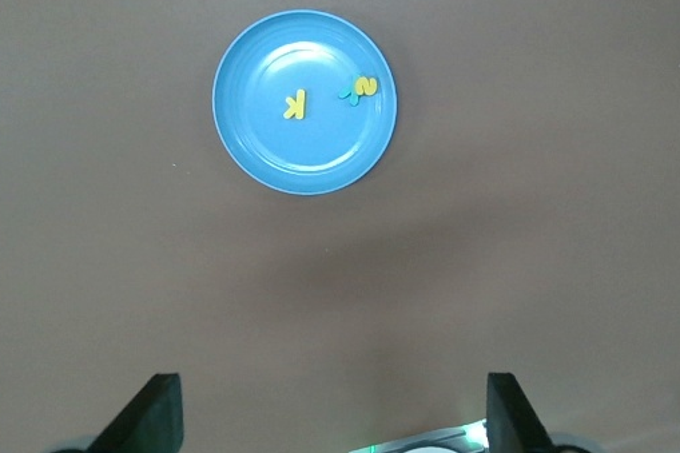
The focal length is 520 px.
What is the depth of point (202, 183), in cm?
59.9
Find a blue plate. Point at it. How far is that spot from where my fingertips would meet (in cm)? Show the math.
Where the fingertips would meet: pixel (336, 384), depth ~ 16.4 cm
Blue plate: pixel (298, 56), depth ~ 56.4 cm
Ahead = object depth - fingertip depth = 56.4 - 16.4 = 40.0 cm
Right of the fingertips ~ -6.6 cm
Down from the fingertips ~ -20.6 cm
Total distance = sqrt(ahead**2 + right**2 + down**2) = sqrt(40.0**2 + (-6.6)**2 + (-20.6)**2) = 45.5 cm
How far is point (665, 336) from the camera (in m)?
0.661
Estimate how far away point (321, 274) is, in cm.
62.9
